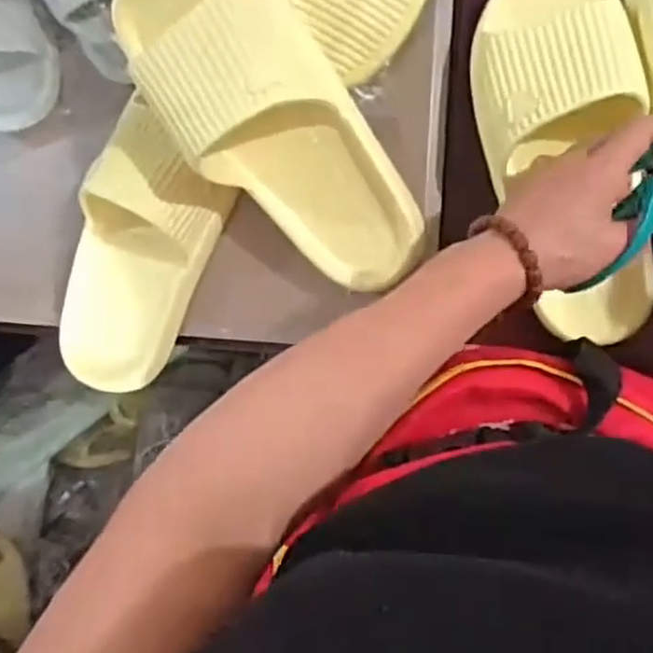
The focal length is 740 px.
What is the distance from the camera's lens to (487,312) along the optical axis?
37.1 cm

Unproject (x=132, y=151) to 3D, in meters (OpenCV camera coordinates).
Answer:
(-0.131, -0.121, 0.512)

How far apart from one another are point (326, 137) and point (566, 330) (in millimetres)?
206

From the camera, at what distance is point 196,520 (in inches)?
11.04

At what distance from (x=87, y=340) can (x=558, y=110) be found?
359mm

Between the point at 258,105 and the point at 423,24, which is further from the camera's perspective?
the point at 423,24

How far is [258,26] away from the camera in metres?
0.435

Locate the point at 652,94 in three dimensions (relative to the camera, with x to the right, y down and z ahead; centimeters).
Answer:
(19.7, -14.0, 42.8)

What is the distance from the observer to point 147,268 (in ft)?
1.748

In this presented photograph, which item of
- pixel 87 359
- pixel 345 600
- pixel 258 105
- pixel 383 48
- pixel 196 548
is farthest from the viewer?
pixel 87 359

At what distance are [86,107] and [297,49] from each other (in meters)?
0.206

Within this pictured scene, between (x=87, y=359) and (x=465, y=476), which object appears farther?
(x=87, y=359)

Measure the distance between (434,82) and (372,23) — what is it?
0.062m

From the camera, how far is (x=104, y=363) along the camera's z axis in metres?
0.556

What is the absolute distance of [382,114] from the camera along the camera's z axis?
1.668 feet

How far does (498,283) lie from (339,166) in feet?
0.589

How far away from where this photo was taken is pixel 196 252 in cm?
53.9

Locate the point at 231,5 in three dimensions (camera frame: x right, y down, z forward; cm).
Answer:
(-5.4, -18.7, 42.6)

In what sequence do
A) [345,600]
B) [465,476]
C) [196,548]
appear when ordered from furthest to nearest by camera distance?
[465,476]
[196,548]
[345,600]

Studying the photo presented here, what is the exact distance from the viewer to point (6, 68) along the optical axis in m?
0.545

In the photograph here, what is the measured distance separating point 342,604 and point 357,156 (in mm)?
326

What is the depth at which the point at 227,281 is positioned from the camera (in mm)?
557

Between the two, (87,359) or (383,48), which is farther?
(87,359)
